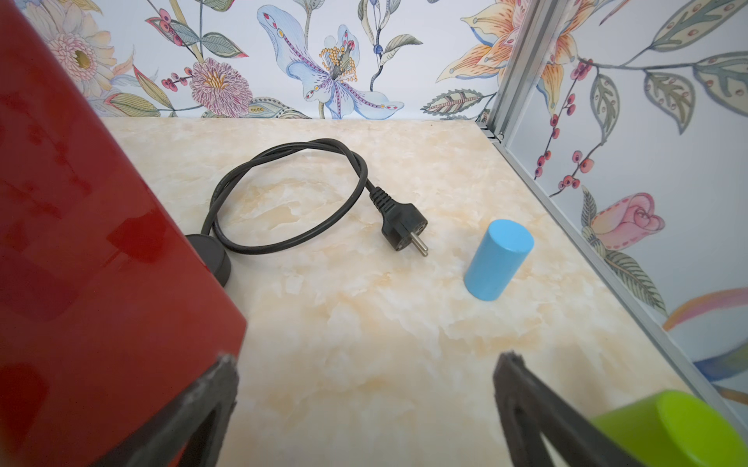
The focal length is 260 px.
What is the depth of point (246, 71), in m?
0.40
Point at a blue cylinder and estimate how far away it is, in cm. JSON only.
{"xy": [498, 261], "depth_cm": 18.3}
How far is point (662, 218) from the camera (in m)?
0.25
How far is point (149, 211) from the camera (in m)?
0.10
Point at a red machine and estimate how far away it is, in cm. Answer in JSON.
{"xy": [81, 242], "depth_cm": 7.9}
